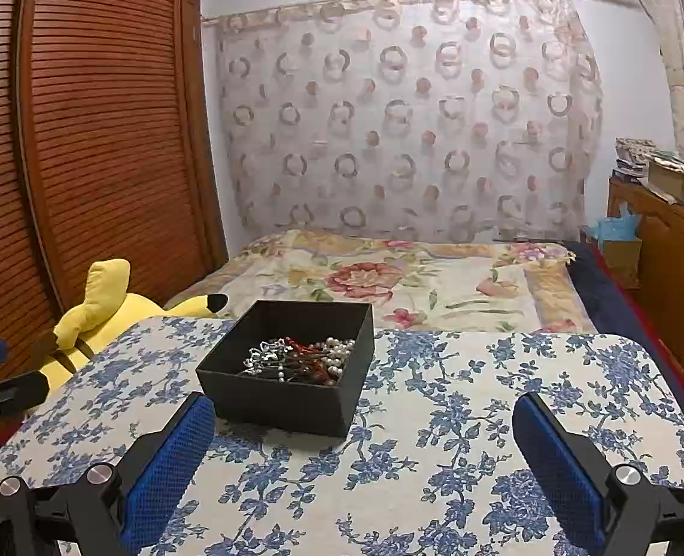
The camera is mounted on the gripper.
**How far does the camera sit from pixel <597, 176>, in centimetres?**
approximately 175.8 centimetres

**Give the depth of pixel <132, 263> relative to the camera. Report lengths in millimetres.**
approximately 1051 millimetres

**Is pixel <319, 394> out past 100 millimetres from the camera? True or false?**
true

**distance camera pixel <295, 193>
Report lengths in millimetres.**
approximately 2277 millimetres

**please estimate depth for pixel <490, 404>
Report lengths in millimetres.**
approximately 287 millimetres

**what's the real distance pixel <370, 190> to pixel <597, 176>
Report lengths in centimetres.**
approximately 140.8 centimetres

